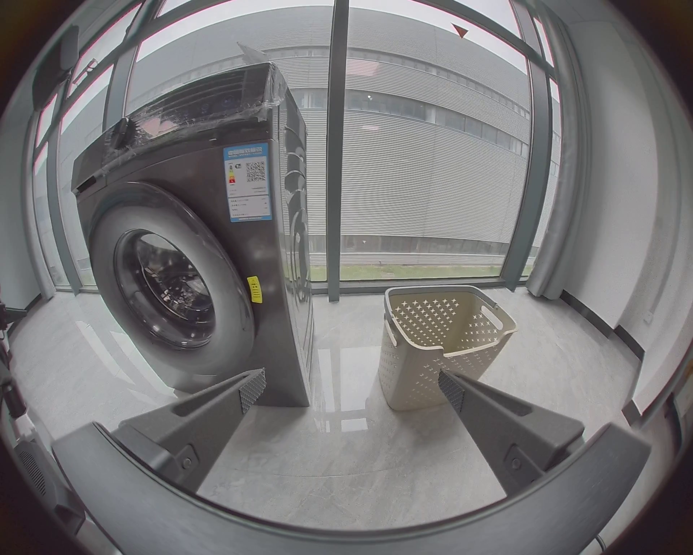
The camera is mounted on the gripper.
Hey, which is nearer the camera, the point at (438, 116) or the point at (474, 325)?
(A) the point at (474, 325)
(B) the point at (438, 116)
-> (A)
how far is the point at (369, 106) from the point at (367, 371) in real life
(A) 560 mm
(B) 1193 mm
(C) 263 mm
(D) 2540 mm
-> (B)
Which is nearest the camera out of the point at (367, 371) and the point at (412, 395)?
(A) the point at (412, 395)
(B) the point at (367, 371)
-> (A)
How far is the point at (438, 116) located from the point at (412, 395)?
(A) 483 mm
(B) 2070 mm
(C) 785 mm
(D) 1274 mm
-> (D)
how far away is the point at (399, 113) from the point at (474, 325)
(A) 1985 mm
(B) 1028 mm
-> (B)
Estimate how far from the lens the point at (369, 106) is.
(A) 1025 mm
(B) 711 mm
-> (B)
